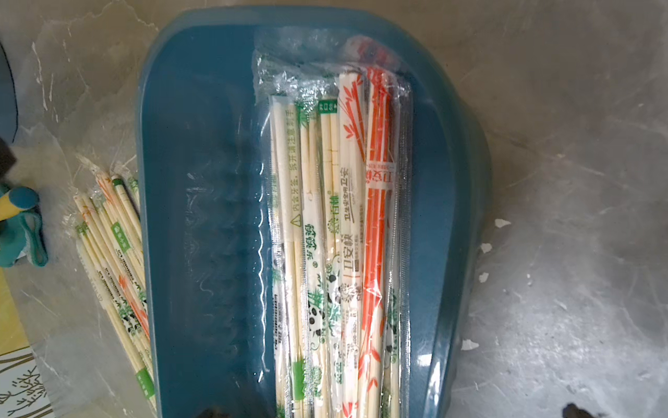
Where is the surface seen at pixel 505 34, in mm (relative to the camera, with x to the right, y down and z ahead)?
(69, -65, 136)

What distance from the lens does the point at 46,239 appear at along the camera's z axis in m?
0.481

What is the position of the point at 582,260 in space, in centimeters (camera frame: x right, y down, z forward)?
(10.0, 1.9, 12.8)

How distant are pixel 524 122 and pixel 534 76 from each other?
17 mm

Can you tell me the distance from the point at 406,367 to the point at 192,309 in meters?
0.130

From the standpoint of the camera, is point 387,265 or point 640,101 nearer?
point 640,101

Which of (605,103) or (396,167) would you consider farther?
(396,167)

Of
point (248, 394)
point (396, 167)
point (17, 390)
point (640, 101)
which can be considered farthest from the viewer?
point (17, 390)

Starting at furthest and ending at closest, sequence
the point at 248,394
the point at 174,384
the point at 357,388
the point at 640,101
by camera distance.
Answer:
1. the point at 248,394
2. the point at 174,384
3. the point at 357,388
4. the point at 640,101

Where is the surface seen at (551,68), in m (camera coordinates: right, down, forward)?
(0.084, -0.050, 0.127)

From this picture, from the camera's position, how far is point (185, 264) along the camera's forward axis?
8.41 inches

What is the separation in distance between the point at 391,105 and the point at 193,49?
88mm

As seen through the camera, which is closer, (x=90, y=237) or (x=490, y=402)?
(x=490, y=402)

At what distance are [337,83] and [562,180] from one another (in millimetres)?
104

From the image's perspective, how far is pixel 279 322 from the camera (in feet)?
0.730

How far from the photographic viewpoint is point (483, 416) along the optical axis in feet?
0.532

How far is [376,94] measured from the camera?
0.151 metres

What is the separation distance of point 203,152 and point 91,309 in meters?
0.335

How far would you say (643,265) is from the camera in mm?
116

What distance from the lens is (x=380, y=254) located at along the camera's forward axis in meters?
0.162

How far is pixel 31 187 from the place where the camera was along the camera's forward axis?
48.0cm

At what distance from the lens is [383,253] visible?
0.532 ft

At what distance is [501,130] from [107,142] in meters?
0.340
